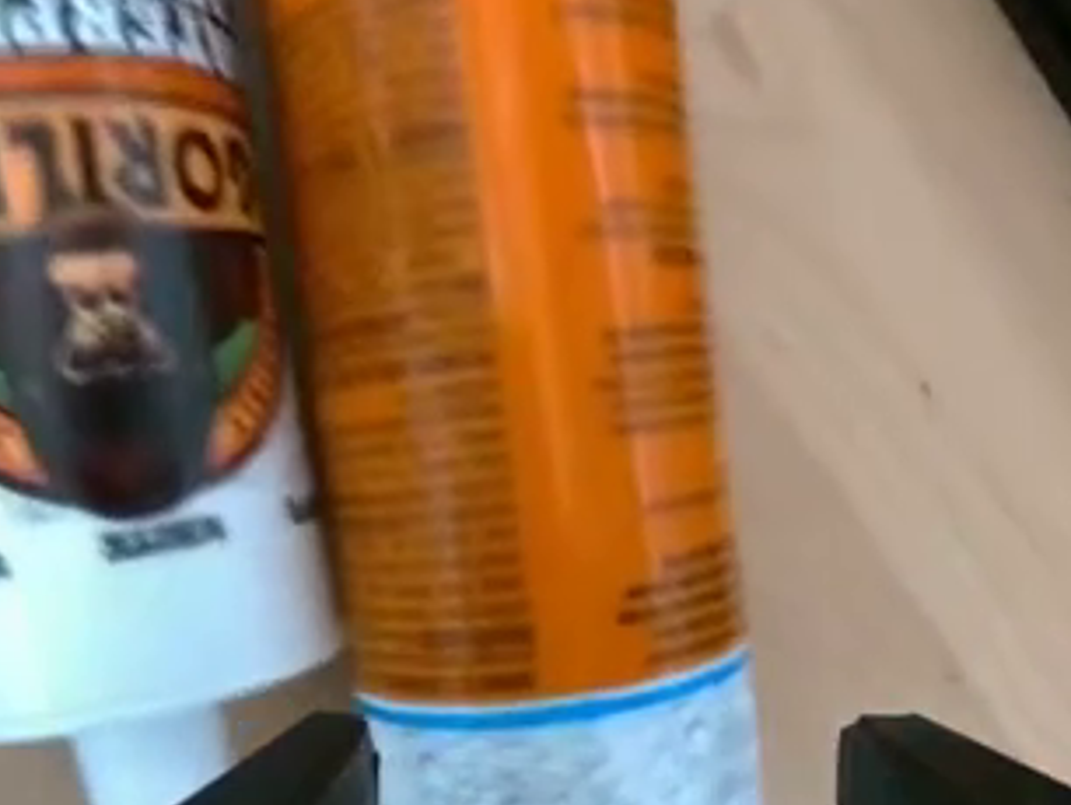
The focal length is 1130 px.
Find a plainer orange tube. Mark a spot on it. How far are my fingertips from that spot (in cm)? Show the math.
Where the fingertips would meet: pixel (605, 735), depth ≈ 10.9 cm
Plainer orange tube: pixel (470, 26), depth ≈ 10.7 cm
Ahead = object depth - fingertip depth = 10.7 - 10.9 = -0.2 cm
Right of the fingertips ≈ -1.3 cm
Down from the fingertips ≈ -6.8 cm
Total distance = √(ahead² + right² + down²) = √((-0.2)² + (-1.3)² + (-6.8)²) = 6.9 cm
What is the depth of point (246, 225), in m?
0.117
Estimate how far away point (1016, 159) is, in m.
0.161
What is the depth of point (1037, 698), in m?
0.167
